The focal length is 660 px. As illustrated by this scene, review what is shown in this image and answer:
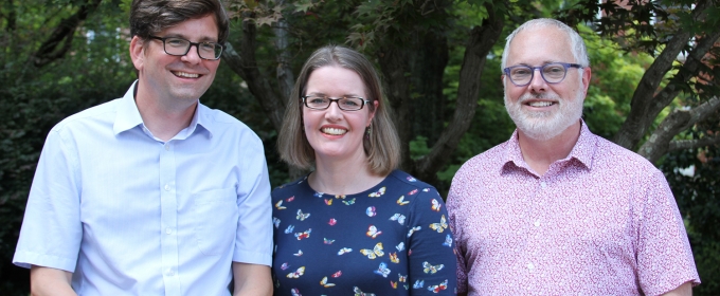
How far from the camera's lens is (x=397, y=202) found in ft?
8.56

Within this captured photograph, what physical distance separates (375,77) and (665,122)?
8.94 ft

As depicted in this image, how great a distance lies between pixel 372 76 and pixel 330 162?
399mm

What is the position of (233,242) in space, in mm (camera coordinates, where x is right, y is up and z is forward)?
(-493, -370, 2574)

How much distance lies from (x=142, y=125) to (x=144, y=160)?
0.13 meters

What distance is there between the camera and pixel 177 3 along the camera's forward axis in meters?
2.41

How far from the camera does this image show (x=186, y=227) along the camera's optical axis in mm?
2438

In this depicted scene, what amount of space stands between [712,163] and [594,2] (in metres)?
4.69

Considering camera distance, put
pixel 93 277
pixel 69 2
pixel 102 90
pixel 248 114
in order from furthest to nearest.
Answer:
pixel 102 90 → pixel 248 114 → pixel 69 2 → pixel 93 277

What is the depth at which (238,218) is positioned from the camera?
2604 mm

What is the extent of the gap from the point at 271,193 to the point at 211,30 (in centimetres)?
79

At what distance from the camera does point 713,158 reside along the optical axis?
311 inches

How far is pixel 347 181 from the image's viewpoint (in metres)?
2.76

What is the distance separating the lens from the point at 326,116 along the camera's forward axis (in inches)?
104

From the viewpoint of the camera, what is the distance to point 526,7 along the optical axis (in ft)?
14.6

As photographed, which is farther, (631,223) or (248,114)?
(248,114)

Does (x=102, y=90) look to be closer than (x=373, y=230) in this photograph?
No

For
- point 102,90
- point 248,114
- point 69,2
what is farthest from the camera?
point 102,90

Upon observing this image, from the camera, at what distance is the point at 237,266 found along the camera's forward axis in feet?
8.57

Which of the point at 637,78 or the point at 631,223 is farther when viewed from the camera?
the point at 637,78

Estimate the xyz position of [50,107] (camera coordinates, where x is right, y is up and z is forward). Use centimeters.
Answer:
(-372, 49, 794)

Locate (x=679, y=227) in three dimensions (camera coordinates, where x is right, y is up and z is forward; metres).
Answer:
(1.20, -0.30, 2.48)

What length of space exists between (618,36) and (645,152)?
0.84 metres
